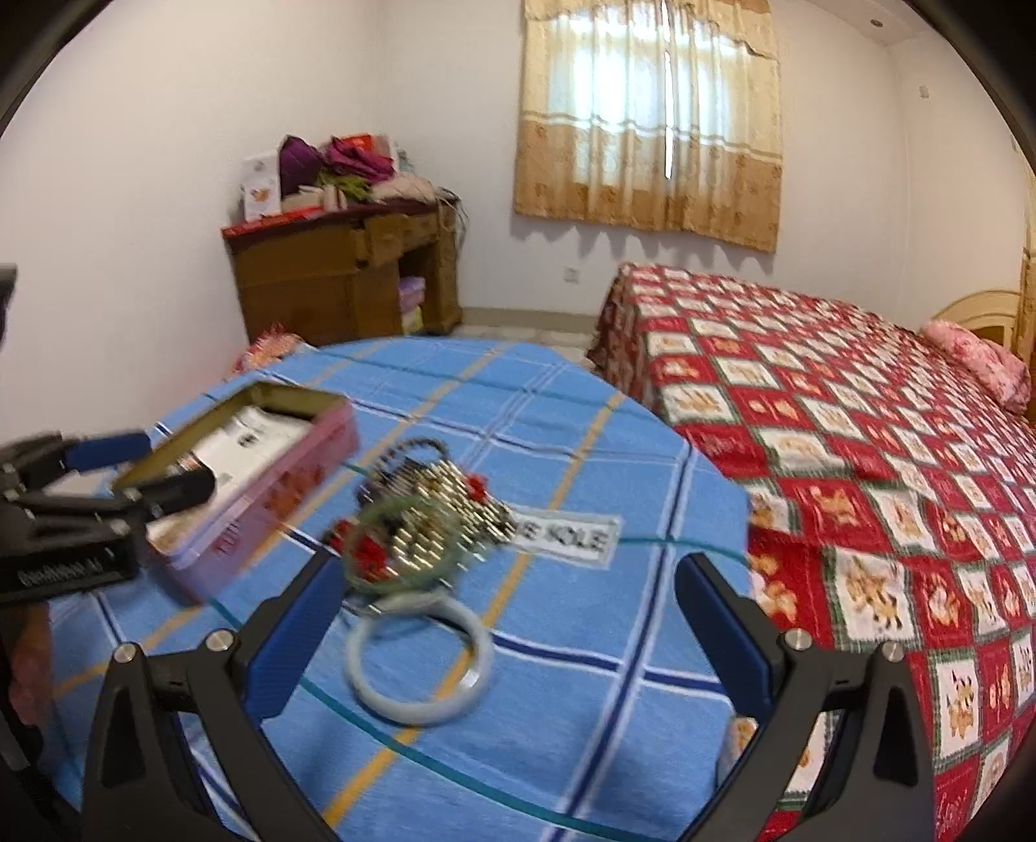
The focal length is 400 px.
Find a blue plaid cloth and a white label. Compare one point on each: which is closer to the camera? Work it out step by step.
Blue plaid cloth: at (595, 732), depth ≈ 12.8 cm
White label: at (566, 536), depth ≈ 23.4 cm
Depths: 12.8 < 23.4
Answer: blue plaid cloth
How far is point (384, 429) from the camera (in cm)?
34.3
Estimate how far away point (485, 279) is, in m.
2.204
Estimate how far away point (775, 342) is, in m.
0.587
